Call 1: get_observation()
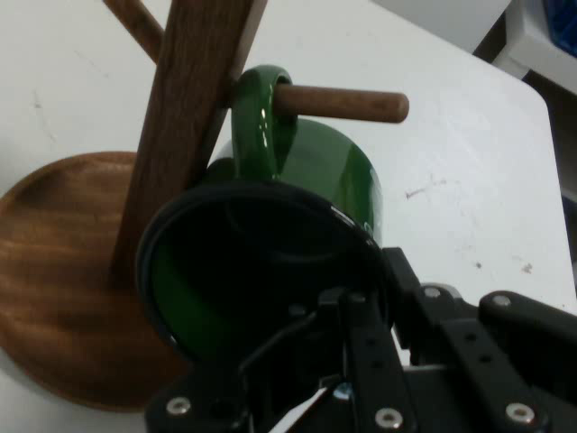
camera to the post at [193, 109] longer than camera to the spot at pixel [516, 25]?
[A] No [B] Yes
[A]
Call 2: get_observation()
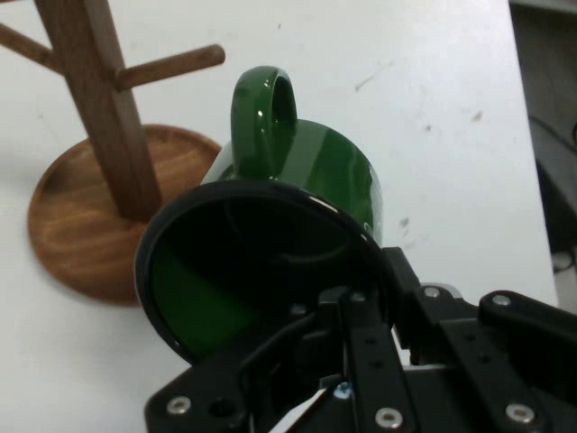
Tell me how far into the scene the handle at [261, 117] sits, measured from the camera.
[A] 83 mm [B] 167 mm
[B]
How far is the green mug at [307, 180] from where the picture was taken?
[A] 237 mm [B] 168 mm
[B]
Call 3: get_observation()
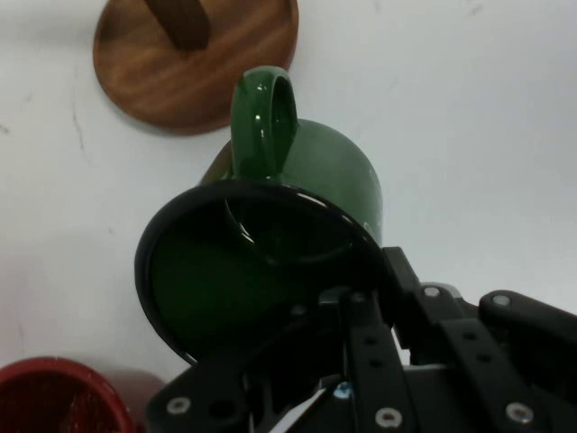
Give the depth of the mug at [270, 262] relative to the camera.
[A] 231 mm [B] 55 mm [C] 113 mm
[A]
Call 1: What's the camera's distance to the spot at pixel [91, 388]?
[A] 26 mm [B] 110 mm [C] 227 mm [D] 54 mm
[C]
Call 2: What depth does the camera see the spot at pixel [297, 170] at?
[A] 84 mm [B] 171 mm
[B]
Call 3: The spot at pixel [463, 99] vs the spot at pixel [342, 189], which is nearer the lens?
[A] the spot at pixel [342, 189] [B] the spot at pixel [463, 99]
[A]
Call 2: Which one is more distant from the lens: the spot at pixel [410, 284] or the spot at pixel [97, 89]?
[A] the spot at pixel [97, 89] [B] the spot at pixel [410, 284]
[A]
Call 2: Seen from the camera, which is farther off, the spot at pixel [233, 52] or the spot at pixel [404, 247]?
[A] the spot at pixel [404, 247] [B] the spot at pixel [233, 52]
[B]
